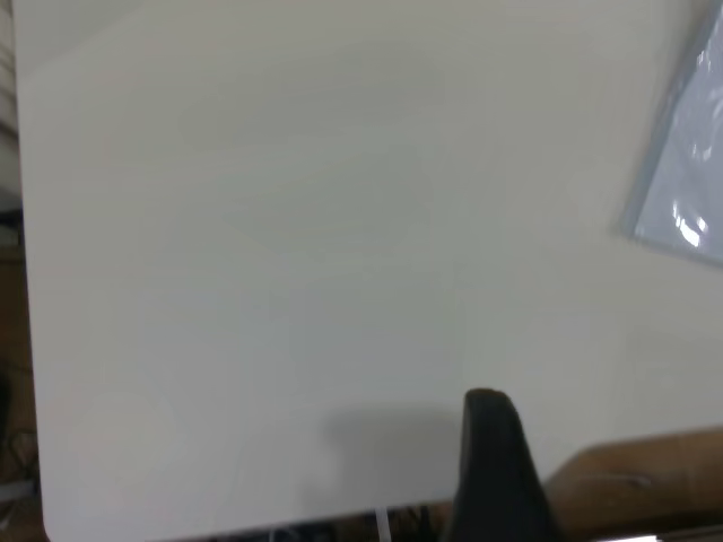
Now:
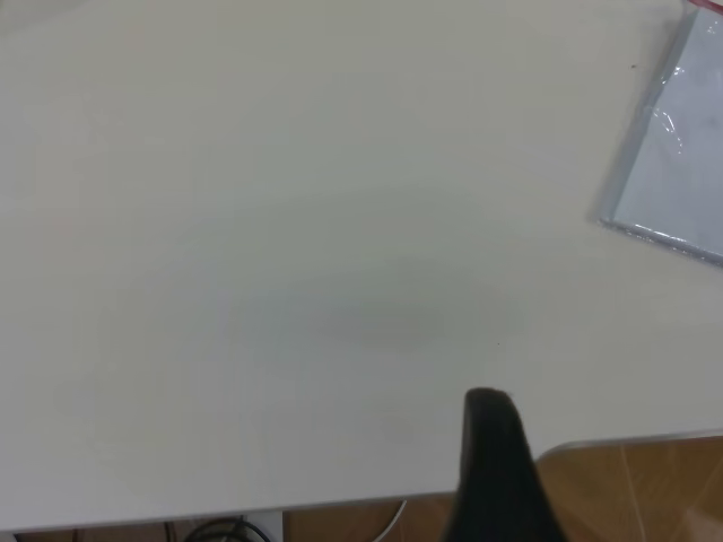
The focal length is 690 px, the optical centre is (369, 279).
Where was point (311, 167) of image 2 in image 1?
[345, 197]
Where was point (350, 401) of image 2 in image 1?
[405, 424]
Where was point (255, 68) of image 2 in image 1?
[278, 89]
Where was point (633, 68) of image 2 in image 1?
[656, 53]
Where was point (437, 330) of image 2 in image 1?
[476, 353]
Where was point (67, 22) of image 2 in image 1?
[85, 50]
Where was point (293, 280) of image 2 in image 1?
[342, 315]
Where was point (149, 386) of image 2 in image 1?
[235, 423]
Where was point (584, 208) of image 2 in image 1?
[607, 218]
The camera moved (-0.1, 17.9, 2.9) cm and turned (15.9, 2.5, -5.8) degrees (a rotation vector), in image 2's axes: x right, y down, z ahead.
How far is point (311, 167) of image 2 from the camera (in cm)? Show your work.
Match in image 1: (345, 197)
Lens distortion: small
With the camera's turn undone = (345, 197) rotated by (-15.9, -2.5, 5.8) degrees = (313, 386)
Parallax in y = 386 - 167 = 219 px
Pixels from centre = 386 - 279 = 107 px
Depth = (focal length * move down - pixels from centre * move ahead) / parallax = (690 * 17.9 - 107 * 2.9) / 219 = (12351 - 310.3) / 219 = 12040.7 / 219 = 55.0 cm
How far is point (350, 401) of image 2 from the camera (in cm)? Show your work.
Match in image 1: (405, 424)
Lens distortion: small
With the camera's turn undone = (405, 424) rotated by (-15.9, -2.5, 5.8) degrees = (350, 643)
Parallax in y = 643 - 401 = 242 px
Pixels from centre = 643 - 279 = 364 px
Depth = (focal length * move down - pixels from centre * move ahead) / parallax = (690 * 17.9 - 364 * 2.9) / 242 = (12351 - 1055.6) / 242 = 11295.4 / 242 = 46.7 cm
